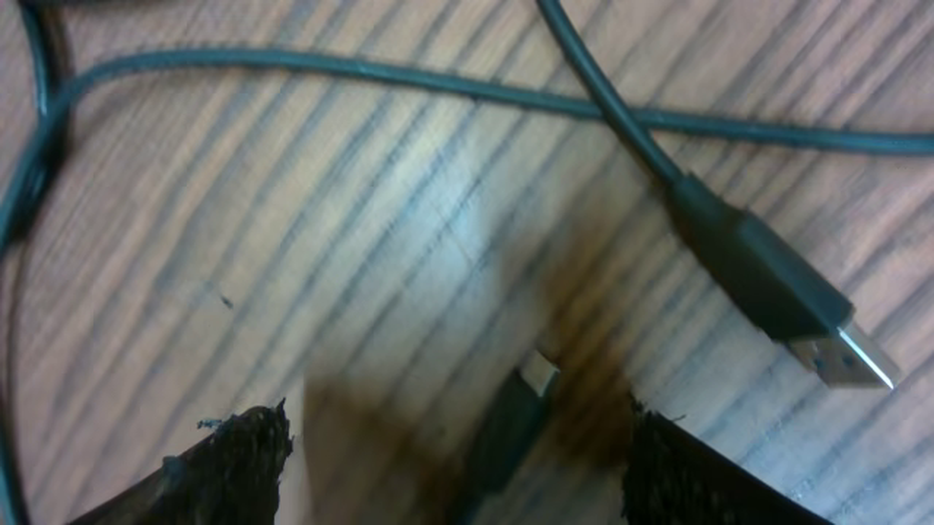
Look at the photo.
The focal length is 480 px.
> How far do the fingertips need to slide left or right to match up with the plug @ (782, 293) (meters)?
Compared with the fingertips, the plug @ (782, 293) sits off to the side by 0.057 meters to the right.
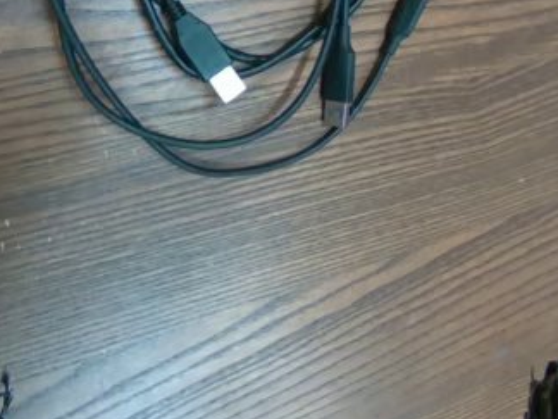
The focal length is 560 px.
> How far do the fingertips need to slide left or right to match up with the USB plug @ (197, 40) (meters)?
Compared with the fingertips, the USB plug @ (197, 40) sits off to the side by 0.032 meters to the left.
